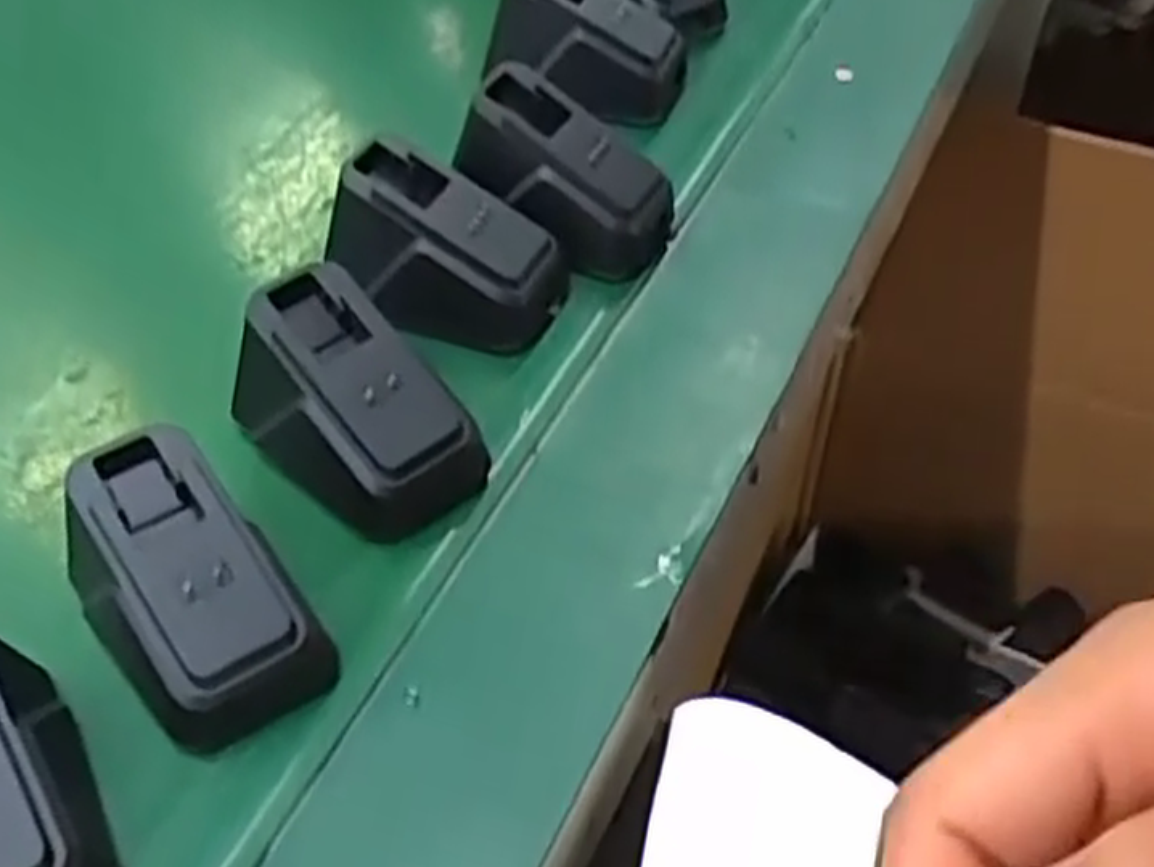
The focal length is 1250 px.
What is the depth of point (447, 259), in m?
0.348
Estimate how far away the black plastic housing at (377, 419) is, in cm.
32.0
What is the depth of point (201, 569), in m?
0.265
